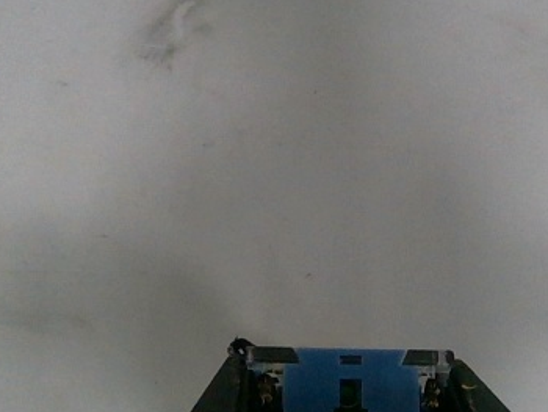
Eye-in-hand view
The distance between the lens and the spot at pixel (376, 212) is 18 cm.
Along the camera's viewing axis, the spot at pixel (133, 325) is 17 cm out.
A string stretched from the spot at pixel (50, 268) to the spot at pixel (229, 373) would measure 10 cm.
